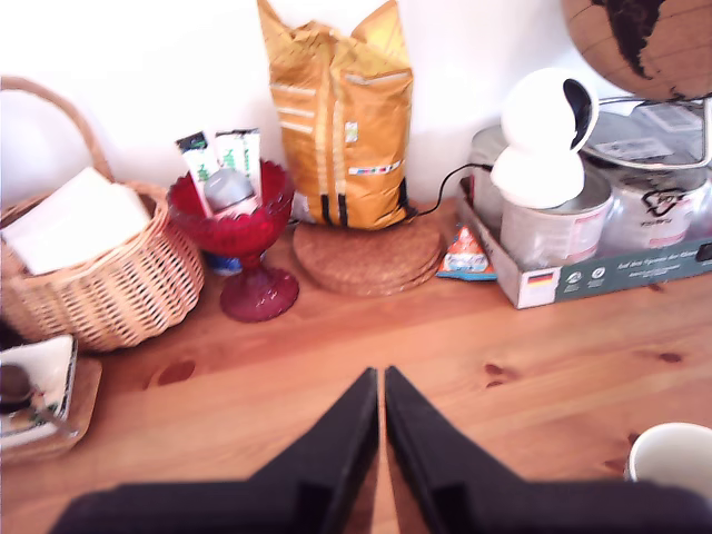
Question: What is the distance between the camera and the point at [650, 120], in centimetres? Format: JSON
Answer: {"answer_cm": 56.3}

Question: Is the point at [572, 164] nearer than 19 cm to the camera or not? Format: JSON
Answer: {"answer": false}

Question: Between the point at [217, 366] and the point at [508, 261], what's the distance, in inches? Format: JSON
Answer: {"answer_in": 12.5}

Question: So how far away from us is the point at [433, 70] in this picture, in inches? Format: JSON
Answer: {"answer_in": 23.5}

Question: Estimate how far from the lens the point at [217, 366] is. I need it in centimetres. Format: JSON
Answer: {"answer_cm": 51.0}

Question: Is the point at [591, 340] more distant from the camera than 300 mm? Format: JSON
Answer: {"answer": true}

